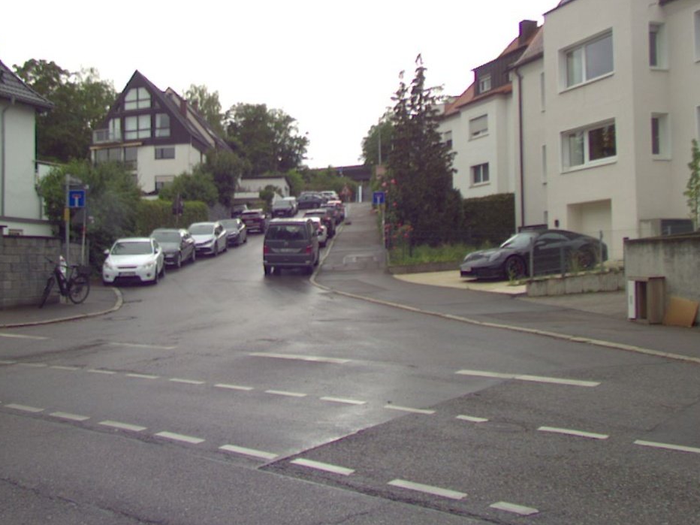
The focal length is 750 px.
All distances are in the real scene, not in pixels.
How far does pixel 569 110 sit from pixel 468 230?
768 cm

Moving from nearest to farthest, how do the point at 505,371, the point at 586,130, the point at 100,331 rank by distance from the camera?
the point at 505,371 → the point at 100,331 → the point at 586,130

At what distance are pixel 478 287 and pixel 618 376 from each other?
12.8 meters

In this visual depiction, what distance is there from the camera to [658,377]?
8.34 metres

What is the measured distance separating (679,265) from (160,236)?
2206cm

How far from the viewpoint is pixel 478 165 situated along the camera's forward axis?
4693 centimetres

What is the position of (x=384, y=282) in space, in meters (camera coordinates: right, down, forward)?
(1.03, 0.63, 24.66)

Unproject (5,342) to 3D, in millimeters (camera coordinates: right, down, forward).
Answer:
(-3342, 760, 6928)

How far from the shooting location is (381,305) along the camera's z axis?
716 inches

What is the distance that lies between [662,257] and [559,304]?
3.32 meters

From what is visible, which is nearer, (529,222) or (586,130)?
(586,130)

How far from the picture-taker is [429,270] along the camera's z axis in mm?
27540

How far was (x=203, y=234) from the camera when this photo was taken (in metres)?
37.4

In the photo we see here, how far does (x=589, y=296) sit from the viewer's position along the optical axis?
724 inches

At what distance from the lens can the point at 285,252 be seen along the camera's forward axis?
2722 cm

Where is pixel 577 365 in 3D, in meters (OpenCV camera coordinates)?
(2.61, 1.16, 9.24)

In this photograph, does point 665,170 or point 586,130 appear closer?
point 665,170

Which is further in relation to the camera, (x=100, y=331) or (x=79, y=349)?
(x=100, y=331)

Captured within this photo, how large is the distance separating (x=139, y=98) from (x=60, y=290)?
5358 cm

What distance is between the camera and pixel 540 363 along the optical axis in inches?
372

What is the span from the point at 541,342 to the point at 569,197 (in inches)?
748

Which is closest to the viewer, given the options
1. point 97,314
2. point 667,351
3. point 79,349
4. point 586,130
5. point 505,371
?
point 505,371

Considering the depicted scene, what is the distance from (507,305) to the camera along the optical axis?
56.1ft
